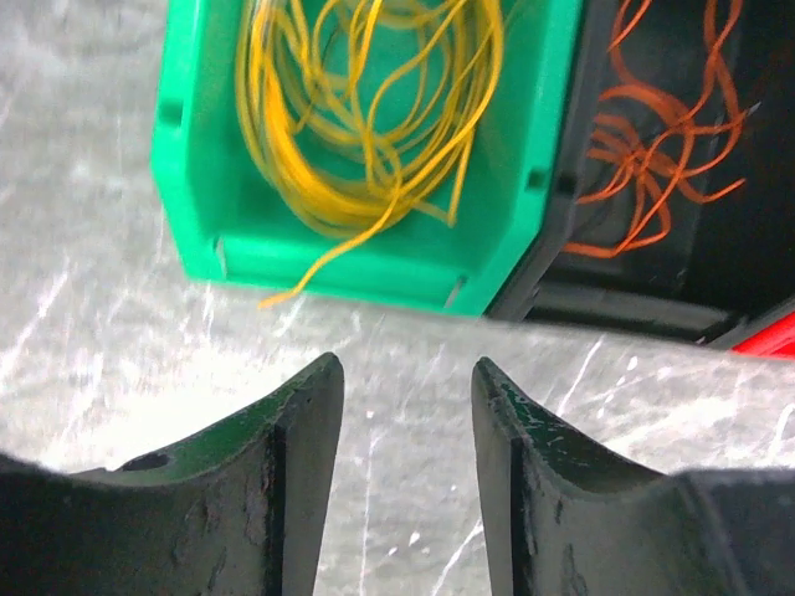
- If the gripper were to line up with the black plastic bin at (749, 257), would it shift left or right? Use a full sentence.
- To reach the black plastic bin, the hand has to go right.
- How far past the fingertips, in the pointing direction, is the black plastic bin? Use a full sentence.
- Depth-wise, along the approach, the black plastic bin lies in front of the fingers by 0.083 m.
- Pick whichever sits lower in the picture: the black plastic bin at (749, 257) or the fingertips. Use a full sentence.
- The fingertips are lower in the picture.
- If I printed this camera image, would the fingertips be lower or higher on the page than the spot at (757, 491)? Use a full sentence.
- In the camera image, the fingertips appear higher than the spot at (757, 491).
